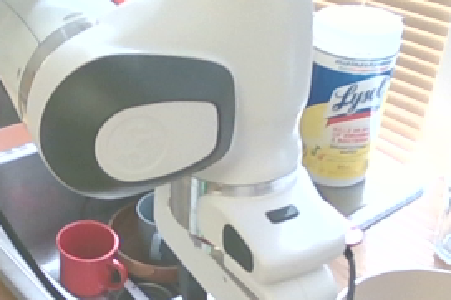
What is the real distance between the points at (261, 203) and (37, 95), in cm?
15.4
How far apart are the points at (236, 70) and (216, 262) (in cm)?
16.4
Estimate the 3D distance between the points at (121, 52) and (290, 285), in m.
0.176
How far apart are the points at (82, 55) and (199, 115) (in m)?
0.068
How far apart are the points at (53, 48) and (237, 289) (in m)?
0.207
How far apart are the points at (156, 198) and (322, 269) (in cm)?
18.1
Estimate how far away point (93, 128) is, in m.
0.329
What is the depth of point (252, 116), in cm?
37.4
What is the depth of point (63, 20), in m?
0.369
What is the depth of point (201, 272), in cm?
50.3
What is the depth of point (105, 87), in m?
0.323
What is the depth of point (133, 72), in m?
0.325
